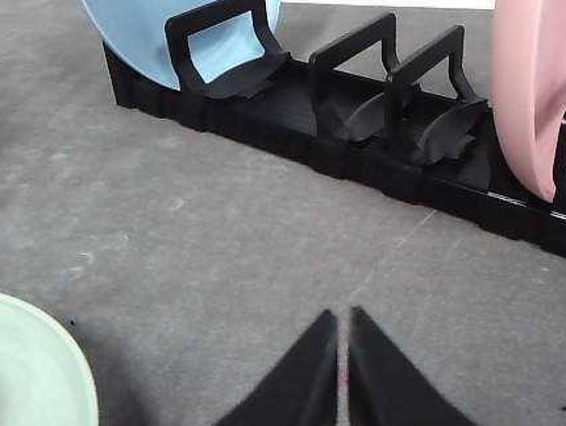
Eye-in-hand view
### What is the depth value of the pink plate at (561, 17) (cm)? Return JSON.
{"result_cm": 34.2}

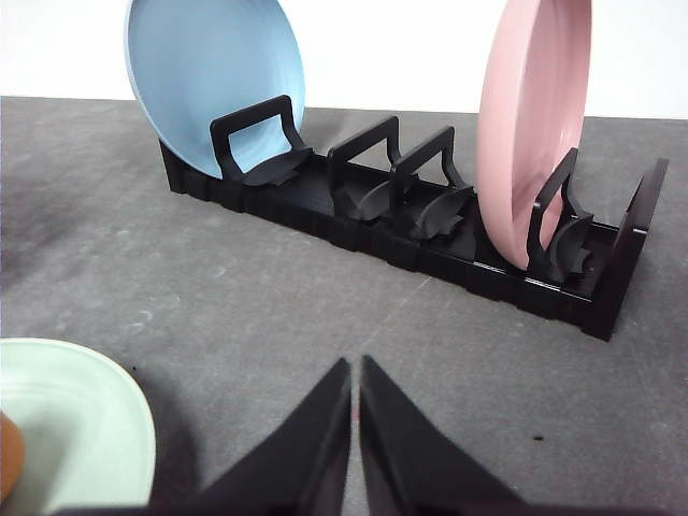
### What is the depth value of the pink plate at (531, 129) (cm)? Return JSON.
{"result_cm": 36.5}

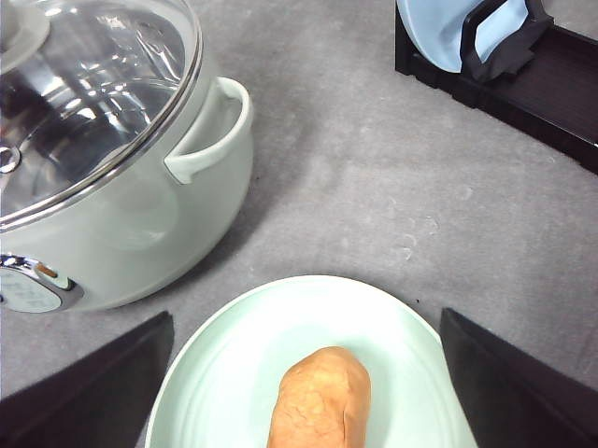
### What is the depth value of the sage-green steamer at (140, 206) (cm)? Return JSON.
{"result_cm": 25.3}

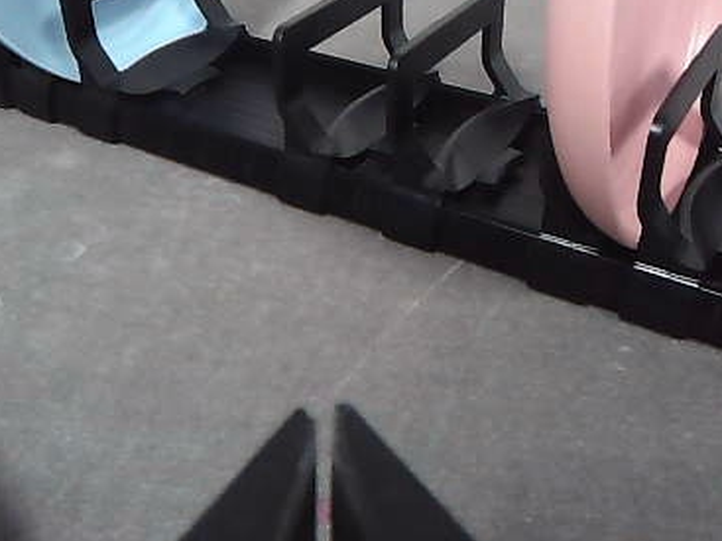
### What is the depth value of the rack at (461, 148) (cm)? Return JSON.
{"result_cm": 39.0}

